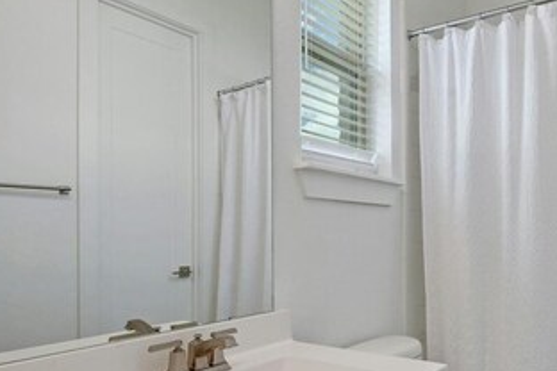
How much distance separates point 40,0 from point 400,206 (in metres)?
1.33

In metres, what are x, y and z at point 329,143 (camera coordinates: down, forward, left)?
(-0.14, 1.63, -0.19)

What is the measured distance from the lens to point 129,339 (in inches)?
38.8

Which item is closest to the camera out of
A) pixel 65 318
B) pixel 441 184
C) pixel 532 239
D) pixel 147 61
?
pixel 65 318

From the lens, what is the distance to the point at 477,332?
1639 millimetres

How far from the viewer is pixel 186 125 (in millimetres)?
1162

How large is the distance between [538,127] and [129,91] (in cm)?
134

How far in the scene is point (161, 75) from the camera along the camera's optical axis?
3.71 feet

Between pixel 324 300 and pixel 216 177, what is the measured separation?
54 centimetres

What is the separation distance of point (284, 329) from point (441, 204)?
35.5 inches

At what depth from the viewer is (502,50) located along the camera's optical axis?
5.59 ft

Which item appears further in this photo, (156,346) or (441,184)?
(441,184)

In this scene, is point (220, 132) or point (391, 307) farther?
point (391, 307)

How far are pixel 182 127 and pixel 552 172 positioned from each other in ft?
4.14

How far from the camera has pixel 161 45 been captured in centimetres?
114

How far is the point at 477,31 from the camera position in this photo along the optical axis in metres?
1.79

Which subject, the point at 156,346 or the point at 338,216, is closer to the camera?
the point at 156,346

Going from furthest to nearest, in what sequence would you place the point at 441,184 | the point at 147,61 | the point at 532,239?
1. the point at 441,184
2. the point at 532,239
3. the point at 147,61

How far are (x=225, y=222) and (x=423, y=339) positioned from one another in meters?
1.20

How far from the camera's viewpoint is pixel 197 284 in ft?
3.71

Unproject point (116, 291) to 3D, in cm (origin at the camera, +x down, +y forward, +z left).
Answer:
(22, 101, 31)

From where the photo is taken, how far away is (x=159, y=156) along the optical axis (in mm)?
1109

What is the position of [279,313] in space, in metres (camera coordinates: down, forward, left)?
(0.36, 1.27, -0.01)
